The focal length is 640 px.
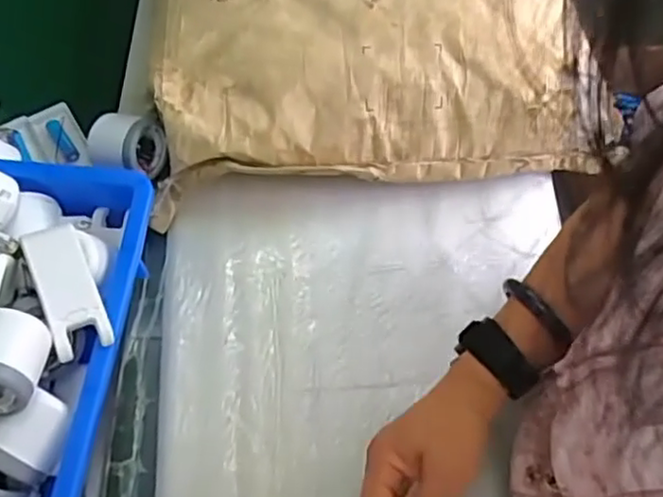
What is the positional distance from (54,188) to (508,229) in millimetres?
415

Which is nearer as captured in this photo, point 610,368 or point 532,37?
point 610,368

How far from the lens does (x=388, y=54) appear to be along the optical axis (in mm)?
559

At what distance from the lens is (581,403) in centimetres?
34.0

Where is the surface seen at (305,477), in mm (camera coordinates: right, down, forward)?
(-19, 178, 527)

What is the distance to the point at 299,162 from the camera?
0.580 meters

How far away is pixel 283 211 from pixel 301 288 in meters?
0.076

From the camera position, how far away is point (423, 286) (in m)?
0.591

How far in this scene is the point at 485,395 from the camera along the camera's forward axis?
1.425 feet

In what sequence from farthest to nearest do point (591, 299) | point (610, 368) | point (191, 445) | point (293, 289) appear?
point (293, 289), point (191, 445), point (591, 299), point (610, 368)

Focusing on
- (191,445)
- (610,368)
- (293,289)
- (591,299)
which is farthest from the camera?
(293,289)

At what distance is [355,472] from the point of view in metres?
0.530

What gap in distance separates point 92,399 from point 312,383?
17.4cm

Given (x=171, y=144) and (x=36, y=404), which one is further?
(x=171, y=144)

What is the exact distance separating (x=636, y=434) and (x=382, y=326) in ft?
0.963

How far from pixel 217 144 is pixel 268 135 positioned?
4.5 cm

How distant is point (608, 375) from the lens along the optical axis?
1.046 ft

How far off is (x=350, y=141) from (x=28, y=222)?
28.3 cm

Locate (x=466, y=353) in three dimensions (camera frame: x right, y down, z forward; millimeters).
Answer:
(94, 71, 449)

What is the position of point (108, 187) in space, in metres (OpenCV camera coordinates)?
(-0.196, -0.056, 0.565)

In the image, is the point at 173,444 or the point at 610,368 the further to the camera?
the point at 173,444

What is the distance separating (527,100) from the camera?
1.918ft

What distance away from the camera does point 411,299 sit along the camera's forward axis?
58.6cm
